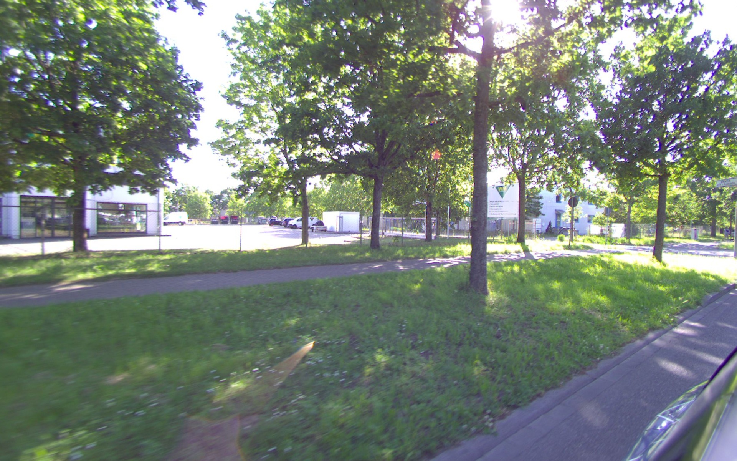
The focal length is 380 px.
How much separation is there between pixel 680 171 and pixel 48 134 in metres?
22.5

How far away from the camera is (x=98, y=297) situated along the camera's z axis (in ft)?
19.7

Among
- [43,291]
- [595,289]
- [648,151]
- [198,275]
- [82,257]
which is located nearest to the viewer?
[43,291]

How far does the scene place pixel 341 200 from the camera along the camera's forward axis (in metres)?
52.8

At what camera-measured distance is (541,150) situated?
21.7 m

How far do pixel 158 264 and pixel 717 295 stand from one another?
510 inches

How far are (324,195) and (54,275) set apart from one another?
4898 centimetres

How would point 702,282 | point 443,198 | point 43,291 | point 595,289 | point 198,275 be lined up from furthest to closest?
point 443,198 → point 702,282 → point 198,275 → point 595,289 → point 43,291

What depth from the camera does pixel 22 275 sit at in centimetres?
750

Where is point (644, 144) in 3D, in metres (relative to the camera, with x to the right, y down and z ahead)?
(9.80, -2.73, 13.30)

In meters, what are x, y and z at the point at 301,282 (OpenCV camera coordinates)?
(-1.23, 1.08, 7.62)

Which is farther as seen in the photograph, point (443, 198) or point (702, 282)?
point (443, 198)

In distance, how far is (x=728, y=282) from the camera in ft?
33.1

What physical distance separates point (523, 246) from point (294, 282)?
15.6 meters

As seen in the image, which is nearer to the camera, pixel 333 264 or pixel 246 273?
pixel 246 273

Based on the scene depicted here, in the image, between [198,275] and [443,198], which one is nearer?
[198,275]

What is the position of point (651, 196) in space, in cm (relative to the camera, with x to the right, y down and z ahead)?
(2722, -265, 3598)

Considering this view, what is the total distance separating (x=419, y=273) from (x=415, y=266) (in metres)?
2.23

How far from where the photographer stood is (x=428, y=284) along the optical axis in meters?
7.98

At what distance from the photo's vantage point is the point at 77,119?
10.0 m

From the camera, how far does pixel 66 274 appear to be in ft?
26.1

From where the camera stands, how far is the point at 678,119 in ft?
42.7

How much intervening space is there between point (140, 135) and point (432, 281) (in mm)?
9977
